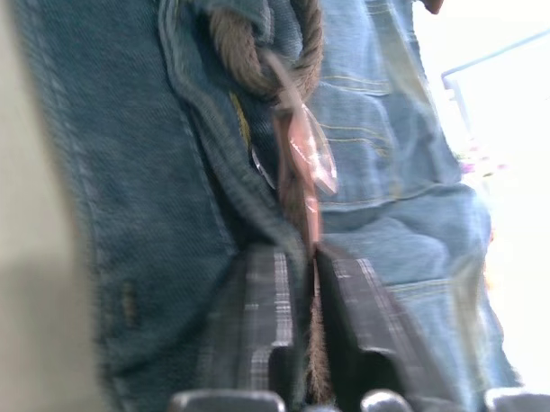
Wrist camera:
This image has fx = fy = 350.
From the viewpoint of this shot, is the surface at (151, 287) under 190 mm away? Yes.
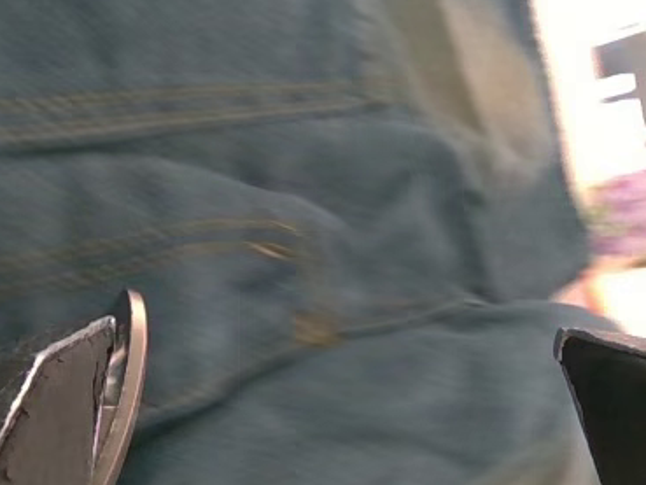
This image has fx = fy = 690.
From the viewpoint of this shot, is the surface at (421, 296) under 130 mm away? No.
